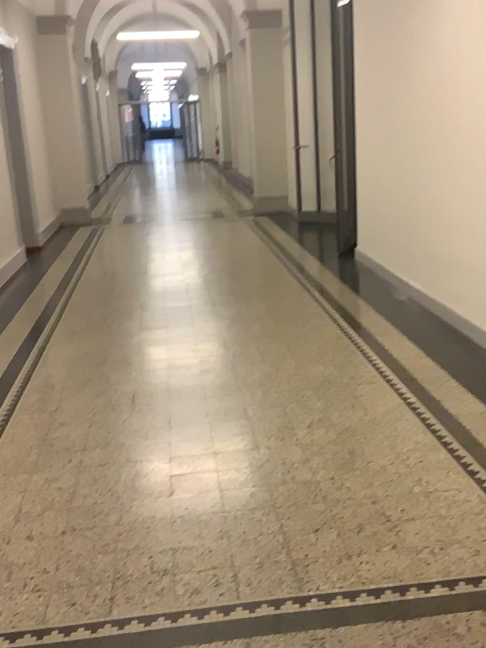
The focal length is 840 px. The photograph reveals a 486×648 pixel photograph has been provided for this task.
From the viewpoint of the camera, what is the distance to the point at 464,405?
420 centimetres

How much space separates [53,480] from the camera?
363 cm

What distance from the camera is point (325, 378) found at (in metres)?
4.71

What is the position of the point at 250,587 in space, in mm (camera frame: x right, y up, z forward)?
(25, -849, 2726)

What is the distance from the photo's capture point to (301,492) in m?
3.38

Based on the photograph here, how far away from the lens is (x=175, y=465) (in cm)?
370

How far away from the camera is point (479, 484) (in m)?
3.35

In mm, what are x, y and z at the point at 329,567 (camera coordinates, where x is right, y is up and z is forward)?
(290, -814, 2812)

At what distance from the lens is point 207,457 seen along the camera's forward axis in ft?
12.4

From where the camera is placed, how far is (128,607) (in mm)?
2658

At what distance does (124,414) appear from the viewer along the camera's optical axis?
4.35 metres

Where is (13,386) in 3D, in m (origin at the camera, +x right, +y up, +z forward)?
(-1.31, -0.35, 4.88)
